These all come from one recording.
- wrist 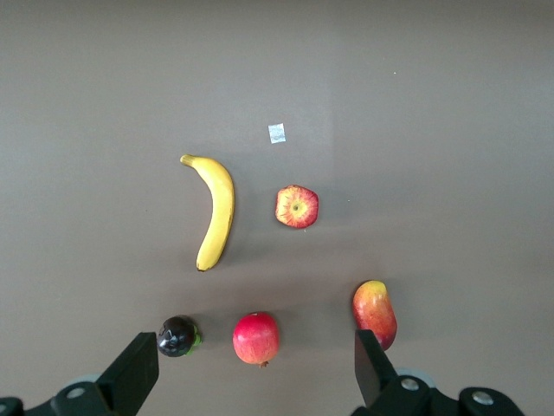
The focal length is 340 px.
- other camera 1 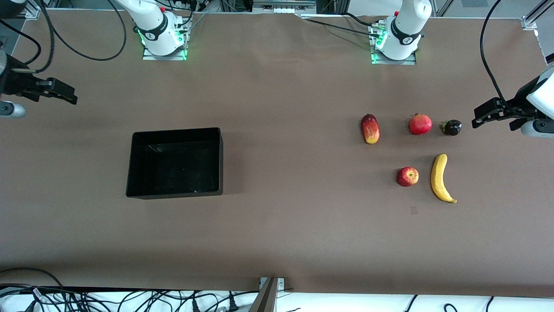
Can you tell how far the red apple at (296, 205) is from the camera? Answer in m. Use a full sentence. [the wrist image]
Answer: The range from the camera to the red apple at (296, 205) is 0.508 m.
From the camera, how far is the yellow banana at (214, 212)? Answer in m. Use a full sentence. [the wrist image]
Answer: Relative to the camera, the yellow banana at (214, 212) sits at a depth of 0.531 m.
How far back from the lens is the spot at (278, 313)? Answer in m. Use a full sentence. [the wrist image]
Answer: Measured from the camera, the spot at (278, 313) is 0.583 m away.
